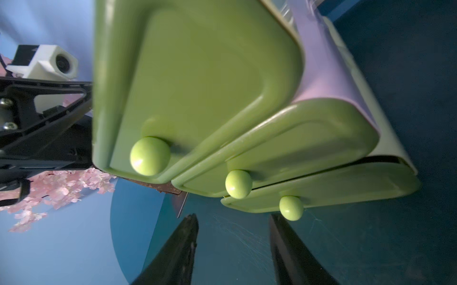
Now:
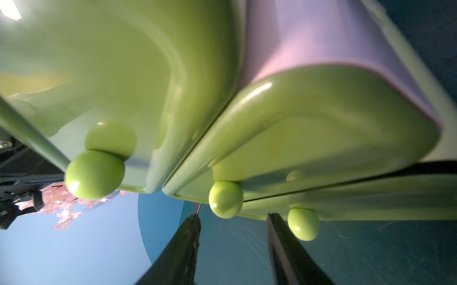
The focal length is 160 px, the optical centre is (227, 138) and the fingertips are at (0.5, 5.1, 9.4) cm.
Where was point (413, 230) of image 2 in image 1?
[364, 208]
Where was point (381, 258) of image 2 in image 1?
[344, 231]
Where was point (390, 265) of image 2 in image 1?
[349, 235]
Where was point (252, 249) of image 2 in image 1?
[240, 240]
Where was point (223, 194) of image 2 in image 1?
[240, 180]
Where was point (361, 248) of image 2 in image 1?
[331, 226]
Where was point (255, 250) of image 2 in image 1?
[243, 240]
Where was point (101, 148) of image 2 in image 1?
[159, 136]
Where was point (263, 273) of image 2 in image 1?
[251, 258]
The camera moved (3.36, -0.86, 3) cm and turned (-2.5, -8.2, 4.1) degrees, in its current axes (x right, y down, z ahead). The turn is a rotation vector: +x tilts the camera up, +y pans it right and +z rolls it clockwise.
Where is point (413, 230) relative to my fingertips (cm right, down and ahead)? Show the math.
Match in image 1: (364, 208)
Lens distortion: small
Without the rotation = (364, 208) rotated by (2.5, 8.2, -4.1) degrees = (412, 198)
Disparity in y = 198 - 230 = -32 px
Pixels from centre = 198 - 138 = 60 px
Depth = (focal length * move down - pixels from centre * move ahead) / disparity = (160 * (-0.86) - 60 * 3) / (-32) = (-137.6 - 180) / (-32) = -317.6 / (-32) = 9.9 cm
Right of the camera ~ 11.6 cm
Down from the camera ~ 5.4 cm
From the fingertips = (right, down, depth) - fingertips = (11.6, 5.4, 9.9) - (0.5, 5.1, 9.4) = (11.1, 0.3, 0.5) cm
Would closing now pinch that exact spot? no
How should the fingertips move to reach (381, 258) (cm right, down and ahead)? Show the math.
Match in image 1: (344, 231)
Lens distortion: small
Without the rotation = (344, 231) rotated by (2.5, 8.2, -4.1) degrees = (387, 223)
Disparity in y = 223 - 258 = -35 px
Pixels from centre = 223 - 138 = 85 px
Depth = (focal length * move down - pixels from centre * move ahead) / disparity = (160 * (-0.86) - 85 * 3) / (-35) = (-137.6 - 255) / (-35) = -392.6 / (-35) = 11.2 cm
Right of the camera ~ 10.8 cm
Down from the camera ~ 7.9 cm
From the fingertips = (right, down, depth) - fingertips = (10.8, 7.9, 11.2) - (0.5, 5.1, 9.4) = (10.3, 2.8, 1.8) cm
Would closing now pinch that exact spot? no
